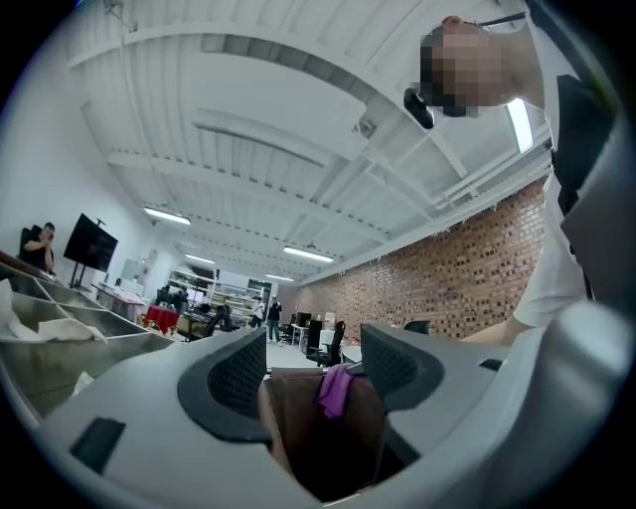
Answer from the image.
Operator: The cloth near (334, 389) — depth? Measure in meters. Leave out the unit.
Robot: 0.40
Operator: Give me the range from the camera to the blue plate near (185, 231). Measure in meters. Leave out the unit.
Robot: Not in the image.
